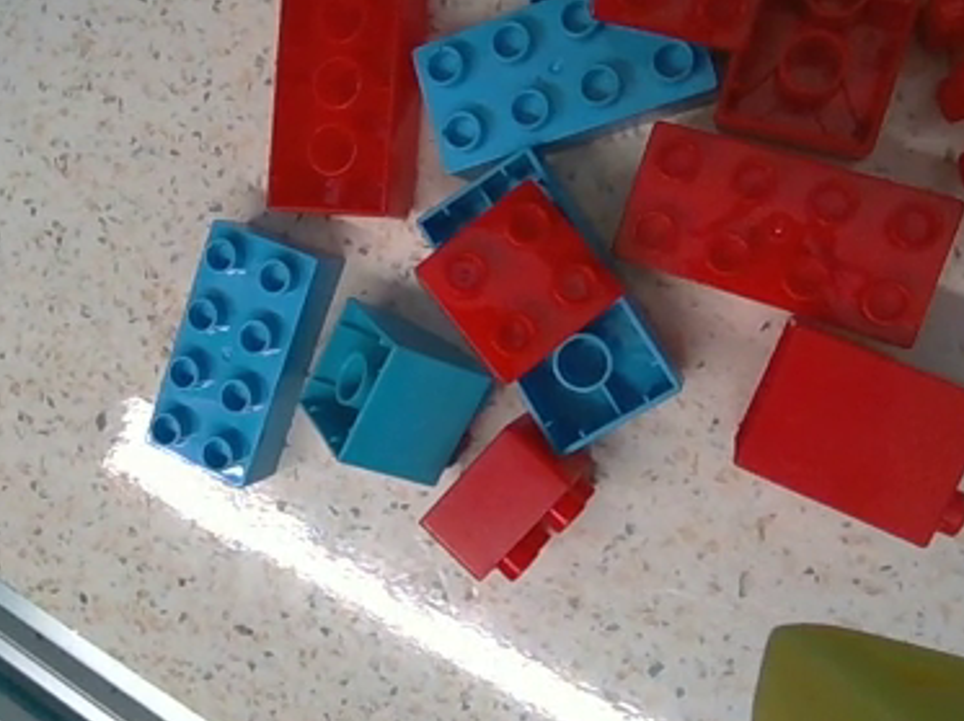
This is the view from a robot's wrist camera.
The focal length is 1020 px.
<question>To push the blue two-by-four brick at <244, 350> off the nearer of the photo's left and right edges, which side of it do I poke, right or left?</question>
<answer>Right.</answer>
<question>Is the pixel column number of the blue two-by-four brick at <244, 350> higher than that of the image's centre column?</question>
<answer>No.</answer>
